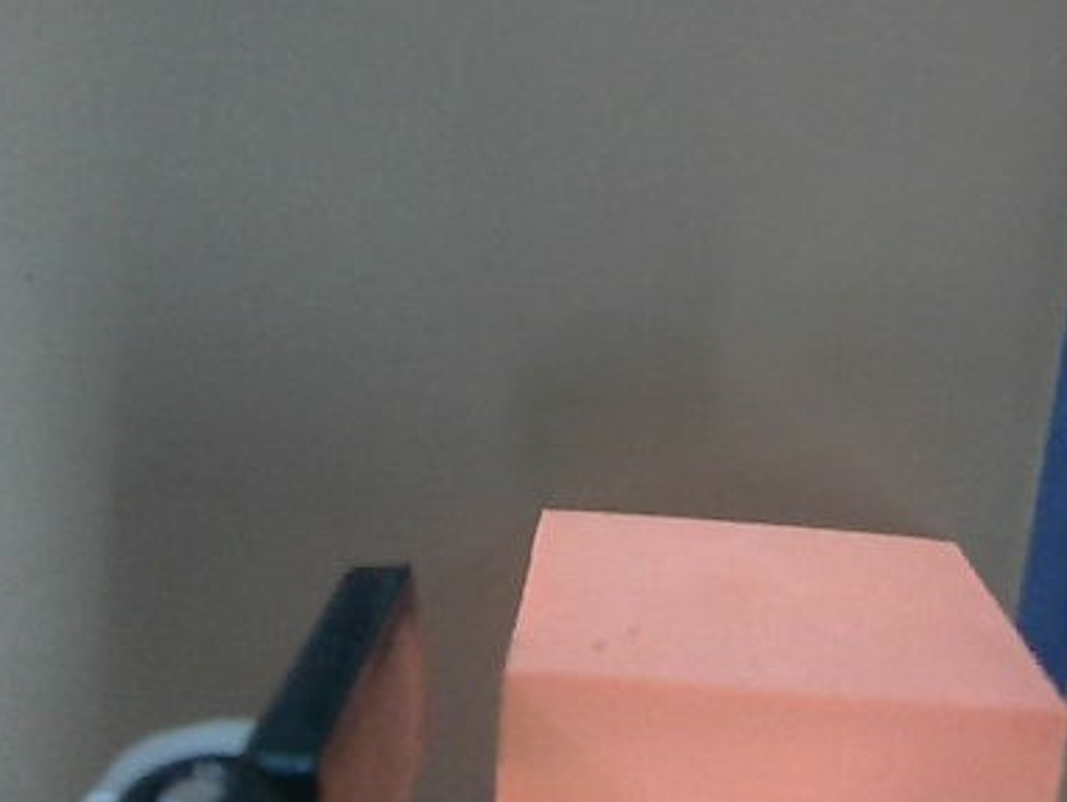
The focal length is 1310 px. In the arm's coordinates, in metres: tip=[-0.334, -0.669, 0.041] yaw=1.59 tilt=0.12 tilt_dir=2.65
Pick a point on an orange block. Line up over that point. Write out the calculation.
Orange block: pixel (786, 736)
Where the gripper would land: (807, 600)
Error right in the image ≈ -0.005 m
Error up in the image ≈ -0.007 m
Image right, in the arm's axes = (cos(yaw), sin(yaw)) = (cos(1.59), sin(1.59)) = (-0.019, 1.000)
Image up, in the arm's axes = (-sin(yaw), cos(yaw)) = (-1.000, -0.019)
Move = error right × image right + error up × image up = -0.005 × (-0.019, 1.000) + (-0.007) × (-1.000, -0.019) = (0.007, -0.005) m
Target = tip + move = (-0.334, -0.669) + (0.007, -0.005) = (-0.327, -0.674) m
Distance to move = √(0.007² + (-0.005)²) = 0.009 m
Lined up before the move (within 0.02 m)? 0.009 < 0.02, so yes
